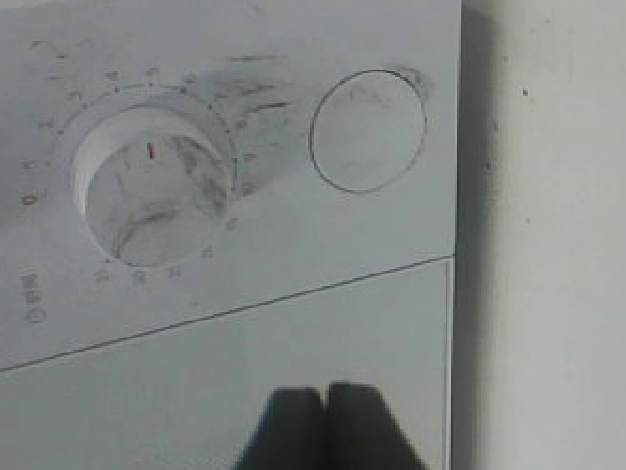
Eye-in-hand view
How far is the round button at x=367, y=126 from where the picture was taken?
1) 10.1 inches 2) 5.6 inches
1
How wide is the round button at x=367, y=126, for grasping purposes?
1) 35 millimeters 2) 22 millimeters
1
